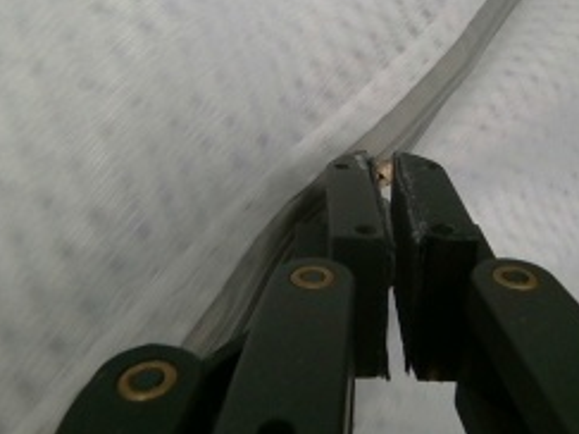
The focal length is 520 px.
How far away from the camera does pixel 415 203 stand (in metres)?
0.087

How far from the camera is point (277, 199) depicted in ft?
0.341

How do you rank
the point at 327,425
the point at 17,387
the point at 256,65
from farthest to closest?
the point at 256,65 → the point at 17,387 → the point at 327,425

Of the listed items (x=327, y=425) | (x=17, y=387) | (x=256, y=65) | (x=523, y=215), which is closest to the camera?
(x=327, y=425)

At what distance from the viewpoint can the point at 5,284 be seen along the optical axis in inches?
3.62

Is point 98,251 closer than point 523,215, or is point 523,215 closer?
point 98,251

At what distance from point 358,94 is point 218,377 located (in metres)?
0.076

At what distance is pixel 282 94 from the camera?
0.391ft

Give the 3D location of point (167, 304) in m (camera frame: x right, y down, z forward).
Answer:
(-0.021, 0.015, 0.092)

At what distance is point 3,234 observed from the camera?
0.303ft

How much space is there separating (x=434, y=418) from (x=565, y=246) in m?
0.068

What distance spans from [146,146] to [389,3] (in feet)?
0.251

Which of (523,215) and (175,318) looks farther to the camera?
(523,215)

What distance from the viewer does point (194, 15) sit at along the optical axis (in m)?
0.111

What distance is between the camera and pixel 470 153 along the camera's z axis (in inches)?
5.18

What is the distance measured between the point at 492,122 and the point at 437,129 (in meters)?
0.021

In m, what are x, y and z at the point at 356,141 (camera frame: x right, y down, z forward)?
(0.015, -0.017, 0.116)

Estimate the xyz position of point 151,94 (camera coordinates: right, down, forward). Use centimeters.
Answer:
(-2.8, -2.5, 10.5)

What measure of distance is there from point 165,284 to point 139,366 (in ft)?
0.105

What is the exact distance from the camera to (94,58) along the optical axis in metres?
0.101

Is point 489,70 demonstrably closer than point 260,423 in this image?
No

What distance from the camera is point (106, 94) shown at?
0.332ft

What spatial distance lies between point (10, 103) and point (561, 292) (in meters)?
0.095
